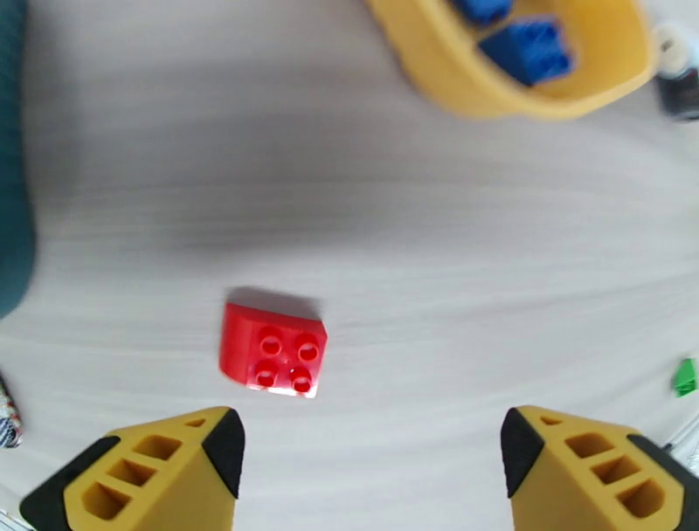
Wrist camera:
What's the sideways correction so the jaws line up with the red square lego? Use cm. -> 4.0cm to the left
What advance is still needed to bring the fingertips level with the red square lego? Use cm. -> around 5.6cm
